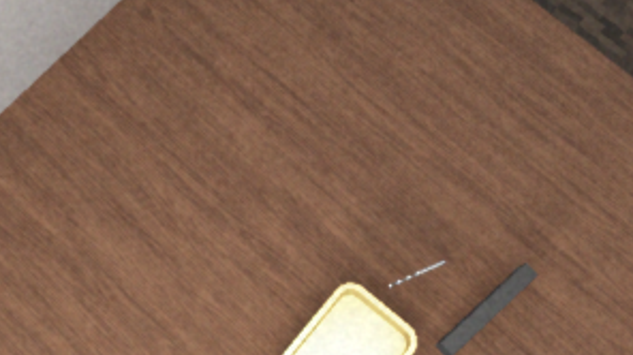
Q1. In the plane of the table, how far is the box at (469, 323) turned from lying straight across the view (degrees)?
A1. ~42 deg

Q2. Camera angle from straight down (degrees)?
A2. ~15 deg

